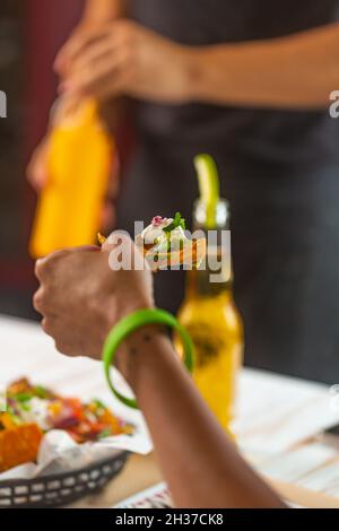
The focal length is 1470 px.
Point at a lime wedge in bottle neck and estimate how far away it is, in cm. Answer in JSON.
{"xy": [208, 188], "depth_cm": 136.0}
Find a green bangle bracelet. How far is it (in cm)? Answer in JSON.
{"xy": [131, 328], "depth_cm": 100.2}
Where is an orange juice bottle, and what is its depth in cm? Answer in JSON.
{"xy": [215, 321], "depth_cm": 139.5}
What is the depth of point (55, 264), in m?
1.05
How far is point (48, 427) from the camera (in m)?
1.26
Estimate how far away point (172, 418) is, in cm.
98.3
